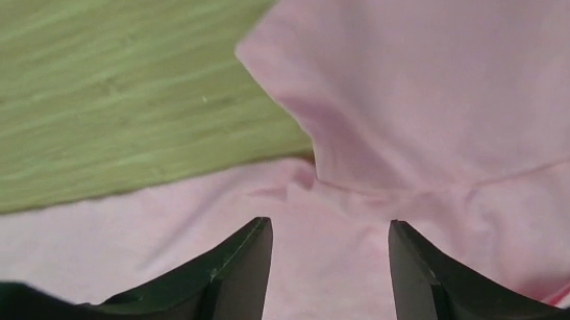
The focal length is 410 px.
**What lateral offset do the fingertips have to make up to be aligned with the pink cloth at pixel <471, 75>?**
Right by 7.4cm

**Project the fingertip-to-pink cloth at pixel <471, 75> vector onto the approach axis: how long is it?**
About 9.8cm

